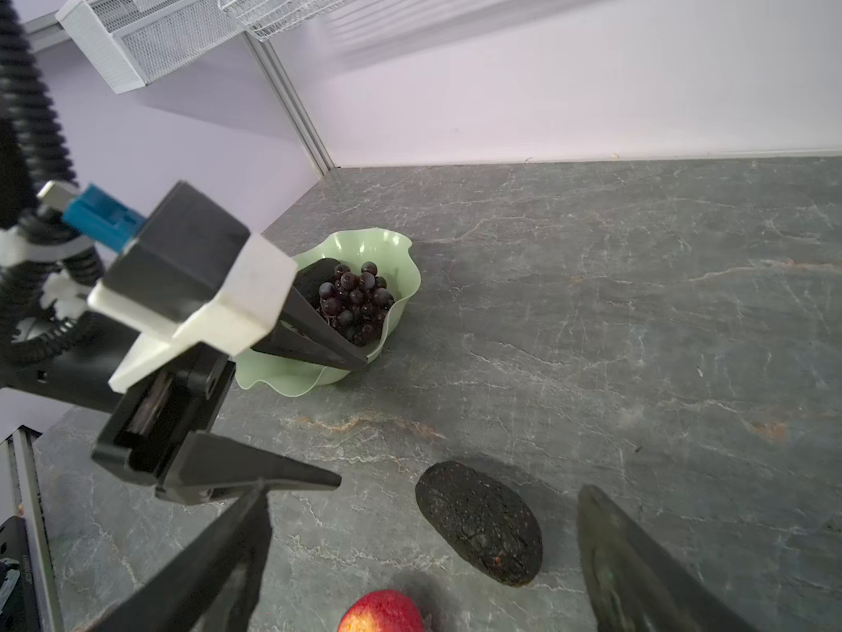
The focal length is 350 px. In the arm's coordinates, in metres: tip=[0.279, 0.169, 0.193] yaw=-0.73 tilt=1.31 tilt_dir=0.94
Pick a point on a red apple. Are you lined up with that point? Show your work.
Red apple: at (382, 611)
Going straight down, the gripper lands at: (525, 616)
Error right in the image ≈ -0.074 m
Error up in the image ≈ 0.001 m
Image right, in the arm's axes = (cos(yaw), sin(yaw)) = (cos(-0.73), sin(-0.73)) = (0.745, -0.667)
Image up, in the arm's axes = (-sin(yaw), cos(yaw)) = (0.667, 0.745)
Move = error right × image right + error up × image up = -0.074 × (0.745, -0.667) + 0.001 × (0.667, 0.745) = (-0.054, 0.050) m
Target = tip + move = (0.279, 0.169) + (-0.054, 0.050) = (0.225, 0.219) m
Distance to move = √((-0.054)² + 0.050²) = 0.074 m
Lined up (within 0.02 m)? 0.074 ≥ 0.02, so no
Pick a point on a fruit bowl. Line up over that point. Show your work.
Fruit bowl: at (372, 244)
Going straight down, the gripper lands at: (525, 616)
Error right in the image ≈ -0.106 m
Error up in the image ≈ 0.342 m
Image right, in the arm's axes = (cos(yaw), sin(yaw)) = (cos(-0.73), sin(-0.73)) = (0.745, -0.667)
Image up, in the arm's axes = (-sin(yaw), cos(yaw)) = (0.667, 0.745)
Move = error right × image right + error up × image up = -0.106 × (0.745, -0.667) + 0.342 × (0.667, 0.745) = (0.149, 0.325) m
Target = tip + move = (0.279, 0.169) + (0.149, 0.325) = (0.428, 0.494) m
Distance to move = √(0.149² + 0.325²) = 0.358 m
Lined up before the move (within 0.02 m)? 0.358 ≥ 0.02, so no
